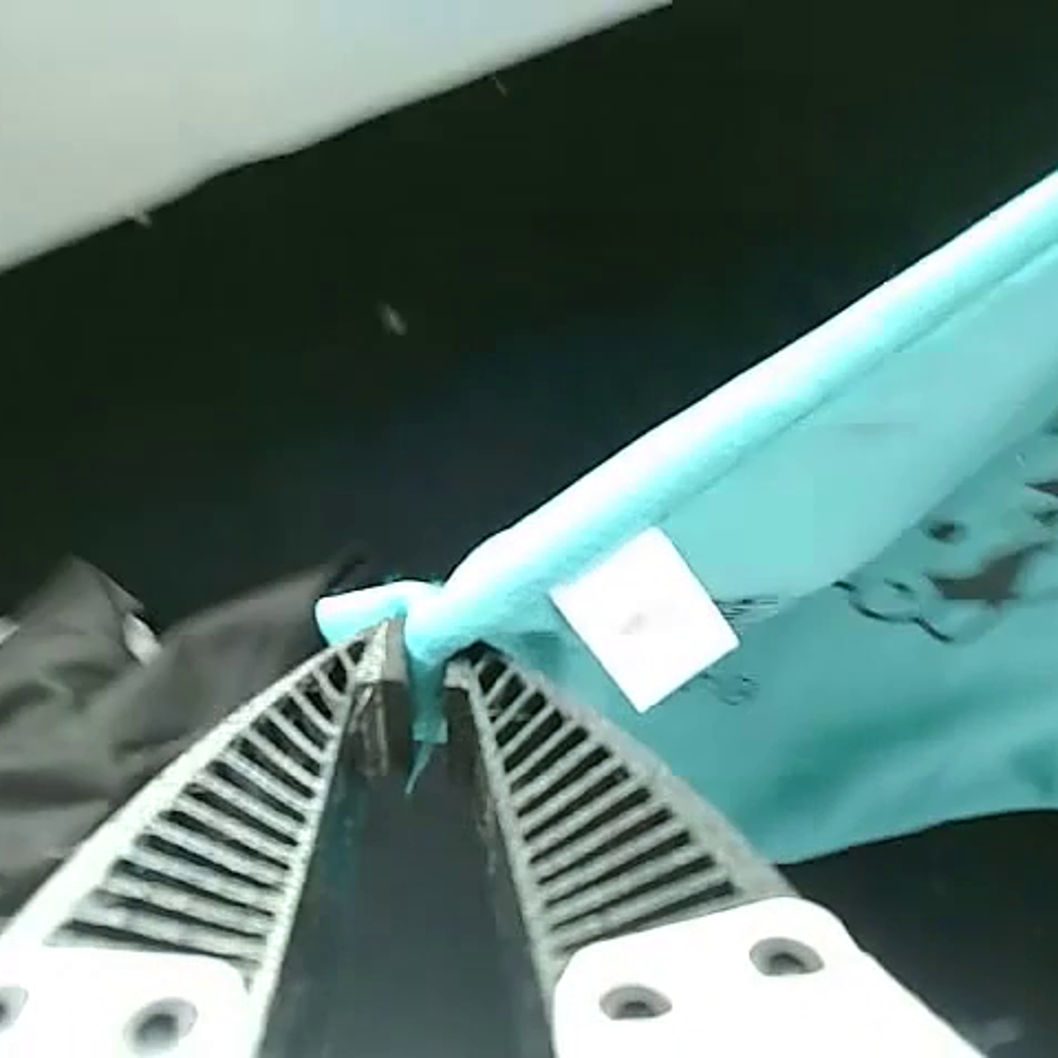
Operator: What's the camera's distance to the white label? Answer in centimeters. A rough figure will do. Number only.
Robot: 13
